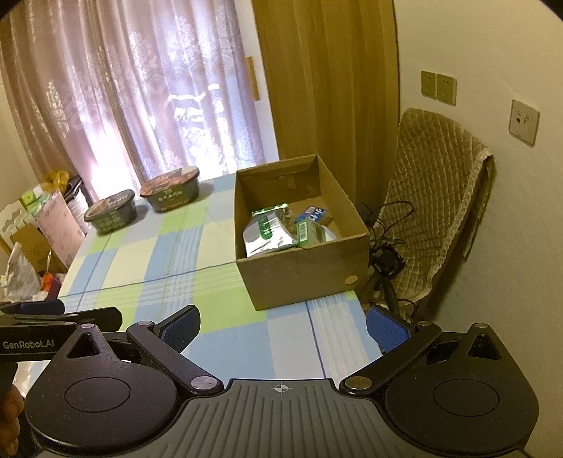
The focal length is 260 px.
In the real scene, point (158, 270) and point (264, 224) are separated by 0.330 m, point to point.
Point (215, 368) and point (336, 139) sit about 0.849 m from each other.
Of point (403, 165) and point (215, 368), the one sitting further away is point (403, 165).
